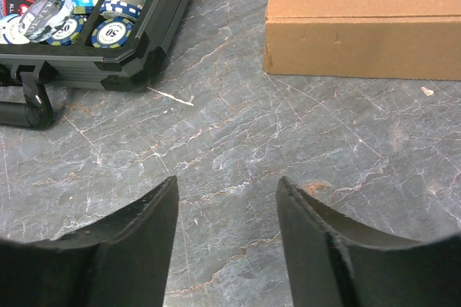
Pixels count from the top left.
### Someone wants to drag the box at pixel column 432, row 35 to the foam-lined black case at pixel column 32, row 66. Do they drag it right or left in the picture?
left

### Is a 3 in forward movement of the gripper going to undershoot the foam-lined black case at pixel column 32, row 66 with the fingertips? (Y/N)
Y

